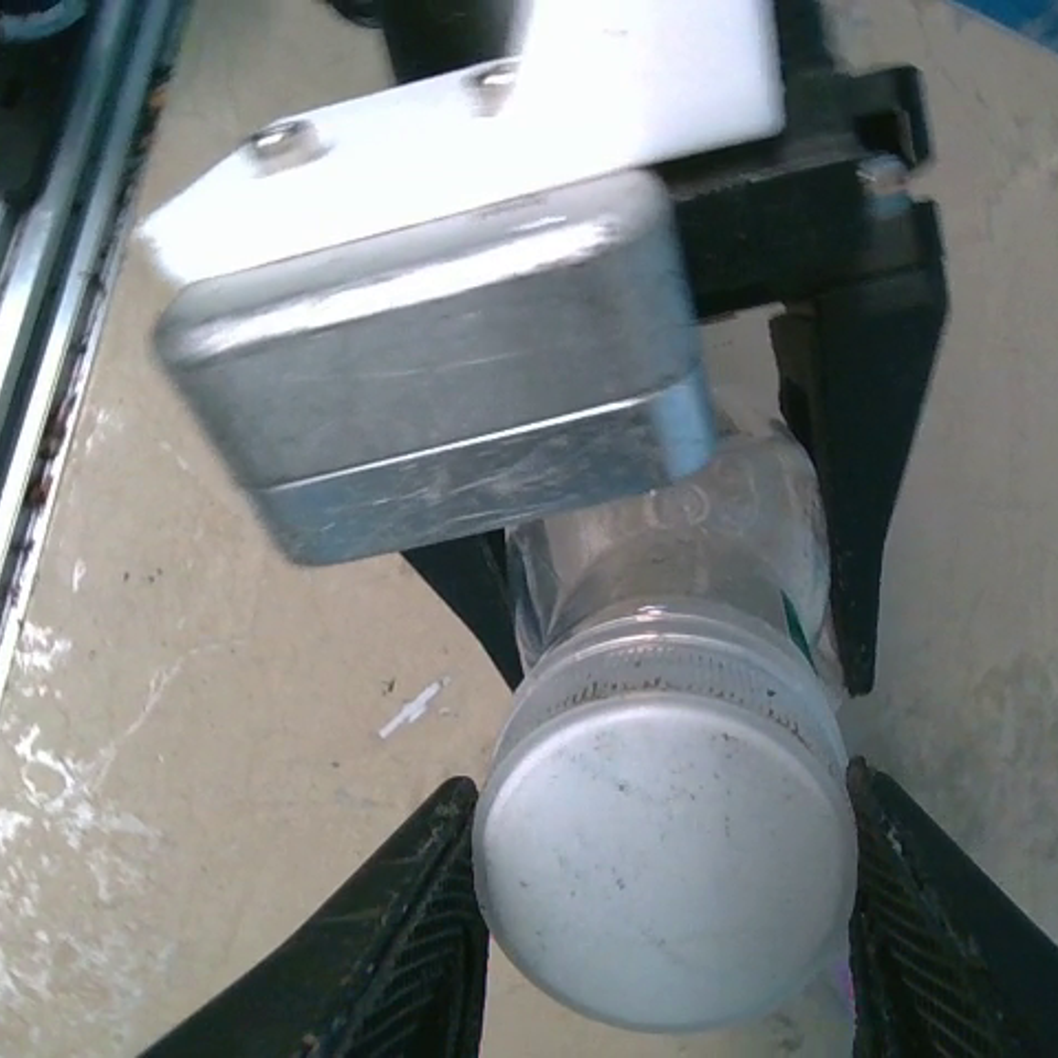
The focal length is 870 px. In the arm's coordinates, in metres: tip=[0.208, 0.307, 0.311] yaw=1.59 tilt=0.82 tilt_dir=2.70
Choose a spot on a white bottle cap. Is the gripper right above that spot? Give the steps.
White bottle cap: pixel (664, 871)
Going straight down, the gripper lands at: (668, 818)
Error right in the image ≈ -0.005 m
Error up in the image ≈ -0.003 m
Image right, in the arm's axes = (cos(yaw), sin(yaw)) = (cos(1.59), sin(1.59)) = (-0.019, 1.000)
Image up, in the arm's axes = (-sin(yaw), cos(yaw)) = (-1.000, -0.019)
Move = error right · image right + error up · image up = -0.005 · (-0.019, 1.000) + (-0.003) · (-1.000, -0.019) = (0.003, -0.005) m
Target = tip + move = (0.208, 0.307) + (0.003, -0.005) = (0.211, 0.302) m
Length of the move = √(0.003² + (-0.005)²) = 0.006 m
Lined up (within 0.02 m)? 0.006 < 0.02, so yes
